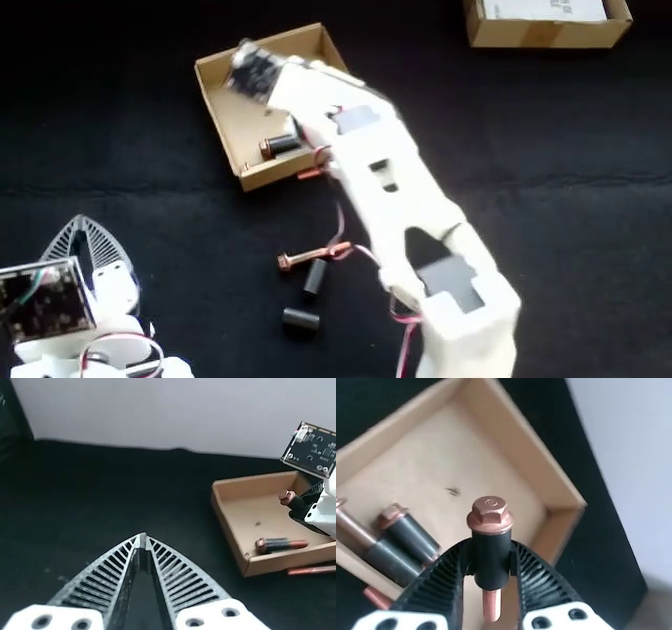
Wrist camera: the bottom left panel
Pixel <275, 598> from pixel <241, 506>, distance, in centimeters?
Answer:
14.9 cm.
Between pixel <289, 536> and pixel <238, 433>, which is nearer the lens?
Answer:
Pixel <289, 536>.
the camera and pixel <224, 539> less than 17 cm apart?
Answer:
No.
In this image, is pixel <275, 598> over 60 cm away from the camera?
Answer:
No.
